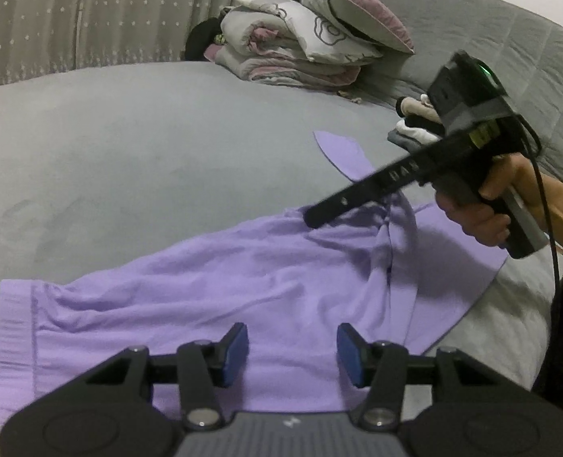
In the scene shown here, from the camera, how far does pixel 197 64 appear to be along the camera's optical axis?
1224 mm

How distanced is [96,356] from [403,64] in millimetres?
1211

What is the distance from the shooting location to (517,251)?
8.46 inches

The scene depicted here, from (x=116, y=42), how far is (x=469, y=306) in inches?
96.93

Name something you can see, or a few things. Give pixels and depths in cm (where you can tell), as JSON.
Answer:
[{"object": "pillow", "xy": [306, 51], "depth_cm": 88.9}, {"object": "lilac long-sleeved garment", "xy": [198, 292], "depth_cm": 18.4}, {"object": "grey bed", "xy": [133, 135], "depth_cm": 39.1}, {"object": "grey quilted headboard", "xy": [536, 63]}]

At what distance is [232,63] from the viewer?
1.071m

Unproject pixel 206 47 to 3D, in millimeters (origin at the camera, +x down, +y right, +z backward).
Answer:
(-1136, -470, -1591)

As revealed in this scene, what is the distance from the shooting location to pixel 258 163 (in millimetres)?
382

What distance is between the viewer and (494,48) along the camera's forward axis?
0.688 m

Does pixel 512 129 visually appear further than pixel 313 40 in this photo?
No

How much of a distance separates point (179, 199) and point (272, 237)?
102 mm

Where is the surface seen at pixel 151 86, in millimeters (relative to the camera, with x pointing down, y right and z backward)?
(-390, -350, -694)

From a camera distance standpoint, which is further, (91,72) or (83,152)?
(91,72)

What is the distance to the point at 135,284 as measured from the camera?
17.3 cm

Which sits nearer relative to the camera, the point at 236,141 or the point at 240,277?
the point at 240,277

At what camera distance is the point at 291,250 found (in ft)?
0.766

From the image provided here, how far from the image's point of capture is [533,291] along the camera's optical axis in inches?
11.11

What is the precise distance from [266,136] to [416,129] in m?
0.355
